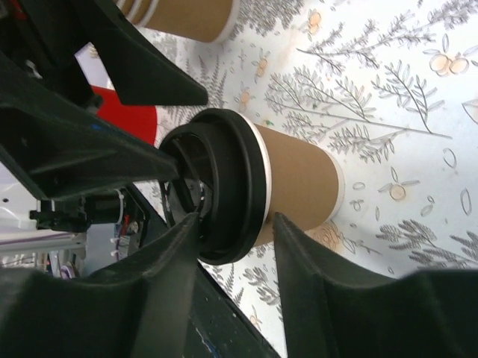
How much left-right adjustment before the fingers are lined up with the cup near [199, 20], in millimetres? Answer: 39 left
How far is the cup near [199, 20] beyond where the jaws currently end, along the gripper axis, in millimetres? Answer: 229
